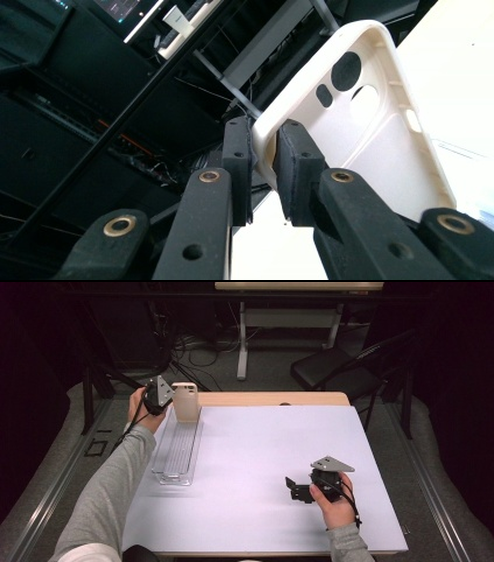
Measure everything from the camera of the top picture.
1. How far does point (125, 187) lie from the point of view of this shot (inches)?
46.4 in.
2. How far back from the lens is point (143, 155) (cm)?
156.4 cm.
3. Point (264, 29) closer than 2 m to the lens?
Yes.
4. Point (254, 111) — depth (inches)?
61.6 in.
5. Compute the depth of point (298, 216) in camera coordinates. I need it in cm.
8.6 cm.
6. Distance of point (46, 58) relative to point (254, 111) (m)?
1.111 m.
